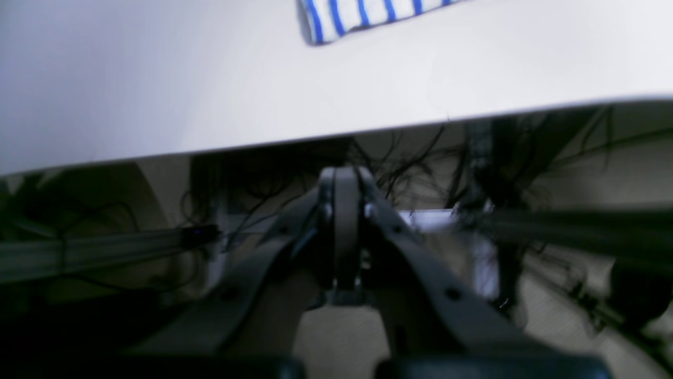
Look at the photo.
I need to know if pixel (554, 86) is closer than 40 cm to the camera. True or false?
true
